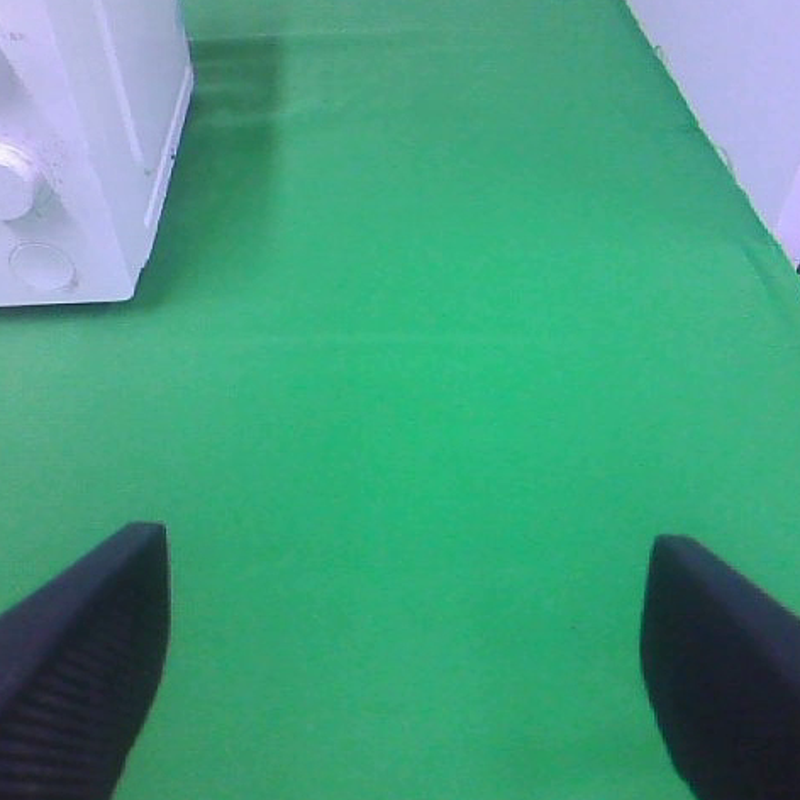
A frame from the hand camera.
How far is the microwave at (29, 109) from the end effector fingertips in m? -> Close to 0.399 m.
Sideways move to line up with the round button at (44, 266), please. Report lengths in m. -> 0.209 m to the left or so.
How far forward, along the gripper's axis, is the round button at (44, 266) from the tips of the jaws in m? -> Roughly 0.389 m ahead of the tips.
